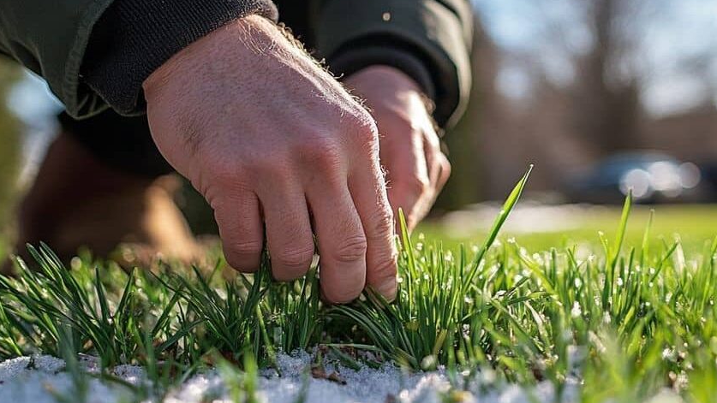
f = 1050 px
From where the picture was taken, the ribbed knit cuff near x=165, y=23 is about 476 millimeters away.
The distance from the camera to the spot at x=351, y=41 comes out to 635 millimeters.
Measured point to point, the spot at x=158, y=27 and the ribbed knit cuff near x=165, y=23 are 4 millimeters apart.
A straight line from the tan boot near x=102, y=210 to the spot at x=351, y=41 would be 342 millimeters long.
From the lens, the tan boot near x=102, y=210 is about 879 millimeters away.
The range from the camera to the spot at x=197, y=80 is 467 millimeters.
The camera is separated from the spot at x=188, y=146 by 464 millimeters.
